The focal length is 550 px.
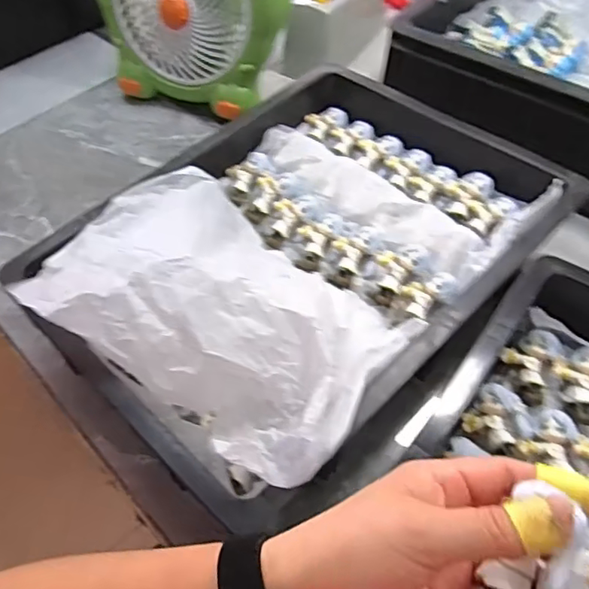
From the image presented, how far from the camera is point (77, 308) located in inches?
14.71

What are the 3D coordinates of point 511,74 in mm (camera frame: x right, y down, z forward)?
(217, -228, 621)

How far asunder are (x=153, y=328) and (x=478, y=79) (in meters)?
0.485

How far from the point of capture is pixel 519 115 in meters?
0.651

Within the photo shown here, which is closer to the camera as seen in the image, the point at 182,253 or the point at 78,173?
the point at 182,253

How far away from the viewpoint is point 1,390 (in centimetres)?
155.4

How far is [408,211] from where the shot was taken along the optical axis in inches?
22.08

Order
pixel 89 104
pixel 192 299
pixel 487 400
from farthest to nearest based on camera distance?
pixel 89 104 > pixel 487 400 > pixel 192 299

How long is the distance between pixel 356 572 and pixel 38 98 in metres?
0.771

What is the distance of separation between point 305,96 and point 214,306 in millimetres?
358

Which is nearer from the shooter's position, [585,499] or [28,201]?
[585,499]

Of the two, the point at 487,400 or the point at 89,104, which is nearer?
the point at 487,400

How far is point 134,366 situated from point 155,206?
16.8 cm

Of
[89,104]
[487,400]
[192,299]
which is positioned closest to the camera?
[192,299]

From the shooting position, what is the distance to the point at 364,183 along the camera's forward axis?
1.893ft

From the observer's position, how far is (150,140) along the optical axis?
0.707m

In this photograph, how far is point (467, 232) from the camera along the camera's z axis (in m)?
0.528

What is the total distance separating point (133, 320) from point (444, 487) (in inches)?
8.96

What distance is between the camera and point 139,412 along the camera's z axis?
375 mm

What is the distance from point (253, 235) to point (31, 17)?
539 millimetres

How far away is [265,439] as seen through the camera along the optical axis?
363mm

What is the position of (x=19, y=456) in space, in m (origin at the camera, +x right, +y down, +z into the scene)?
(-0.859, 0.507, 1.579)

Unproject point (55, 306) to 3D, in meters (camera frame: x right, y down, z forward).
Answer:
(-0.172, 0.009, 0.368)
